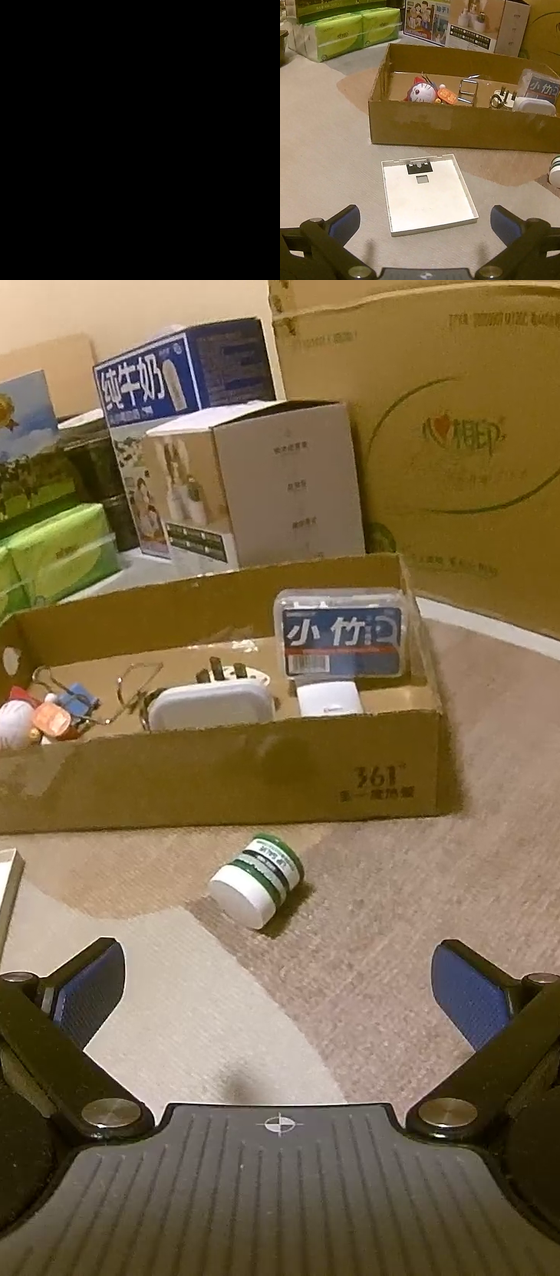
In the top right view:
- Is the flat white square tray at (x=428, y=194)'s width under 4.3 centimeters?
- No.
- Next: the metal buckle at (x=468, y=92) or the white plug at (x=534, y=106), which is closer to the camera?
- The white plug.
